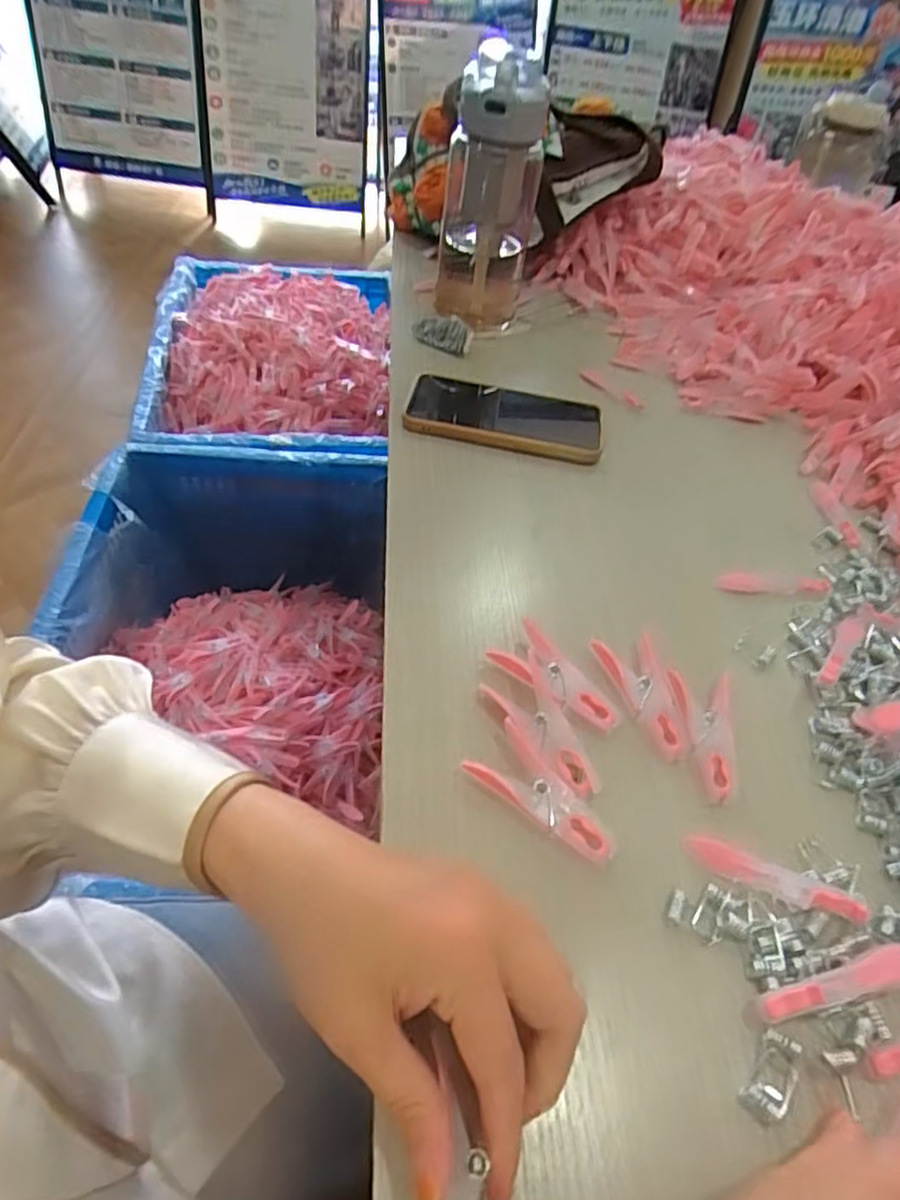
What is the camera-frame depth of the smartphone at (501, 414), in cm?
54.8
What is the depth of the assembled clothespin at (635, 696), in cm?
36.5
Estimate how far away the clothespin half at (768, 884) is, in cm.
30.6
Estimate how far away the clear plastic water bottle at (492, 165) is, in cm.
61.4
